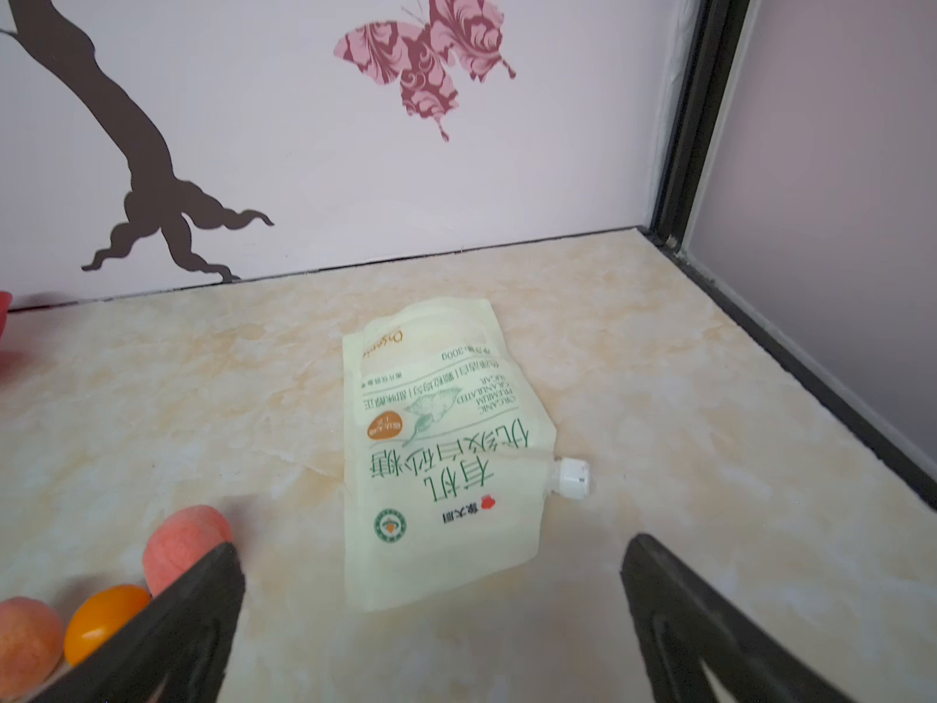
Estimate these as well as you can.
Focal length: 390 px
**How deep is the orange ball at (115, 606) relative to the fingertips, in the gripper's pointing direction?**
5 cm

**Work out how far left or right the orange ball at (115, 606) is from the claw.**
15 cm to the left

